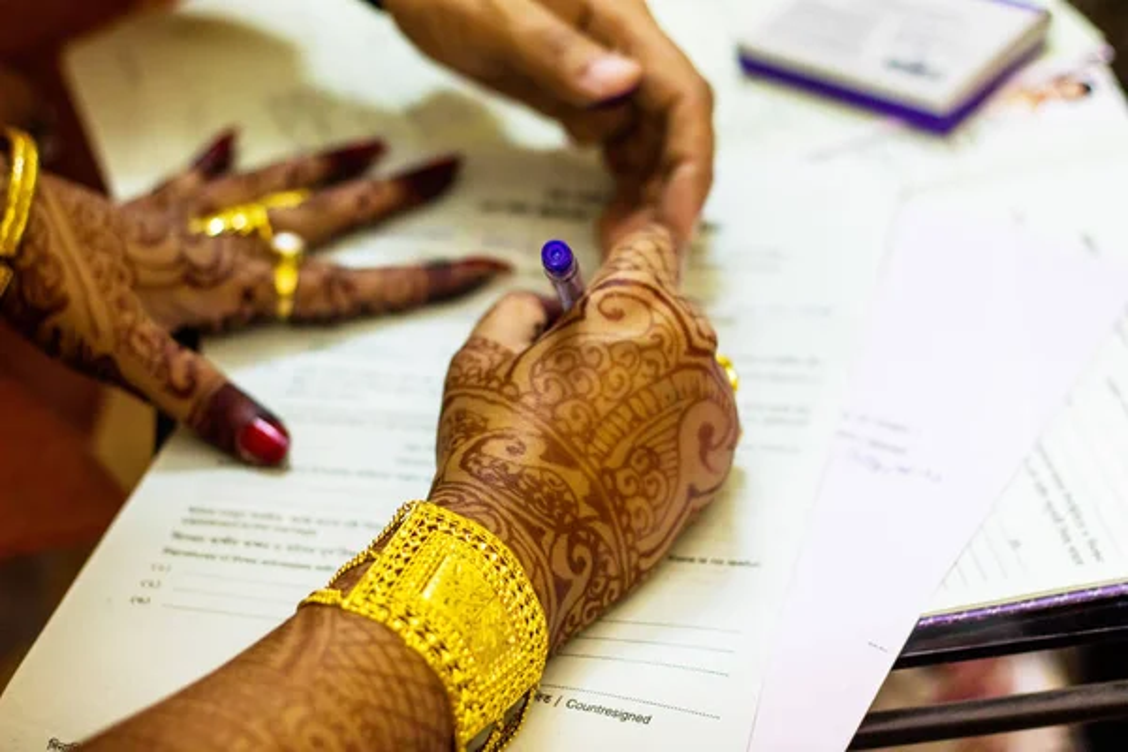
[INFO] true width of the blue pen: 1.1 centimetres
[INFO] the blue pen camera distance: 60.1 centimetres
